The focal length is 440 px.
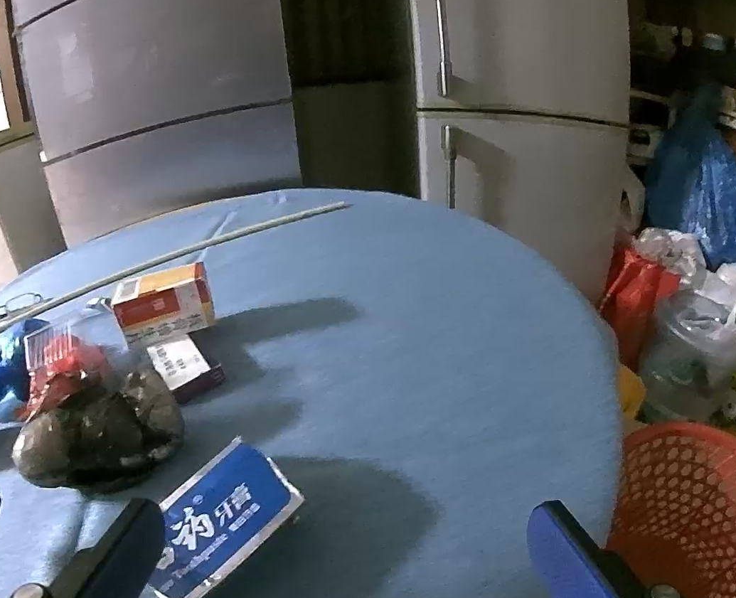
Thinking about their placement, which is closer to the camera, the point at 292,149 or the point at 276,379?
the point at 276,379

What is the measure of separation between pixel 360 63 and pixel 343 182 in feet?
1.441

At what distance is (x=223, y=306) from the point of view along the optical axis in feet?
1.360

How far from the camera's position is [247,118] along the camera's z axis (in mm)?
768

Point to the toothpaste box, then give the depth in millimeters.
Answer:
(229, 520), 172 millimeters

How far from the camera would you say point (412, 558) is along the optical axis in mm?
185

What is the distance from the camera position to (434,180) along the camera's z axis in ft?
2.922

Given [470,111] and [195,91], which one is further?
[470,111]

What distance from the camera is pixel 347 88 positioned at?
137.0cm

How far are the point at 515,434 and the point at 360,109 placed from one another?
1.377m

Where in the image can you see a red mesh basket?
(712, 513)

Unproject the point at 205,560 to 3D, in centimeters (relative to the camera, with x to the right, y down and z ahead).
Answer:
(-7.0, 11.1, 15.4)

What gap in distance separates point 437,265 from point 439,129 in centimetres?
49.4

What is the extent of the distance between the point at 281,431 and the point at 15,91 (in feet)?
5.982

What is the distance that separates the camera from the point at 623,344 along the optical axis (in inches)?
39.84

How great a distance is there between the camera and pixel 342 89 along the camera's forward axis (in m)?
1.369

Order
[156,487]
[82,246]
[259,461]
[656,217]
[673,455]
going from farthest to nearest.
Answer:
[656,217] > [82,246] > [673,455] > [156,487] > [259,461]

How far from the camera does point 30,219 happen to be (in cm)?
94.7

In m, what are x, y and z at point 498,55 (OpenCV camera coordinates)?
(0.264, -0.504, 0.764)
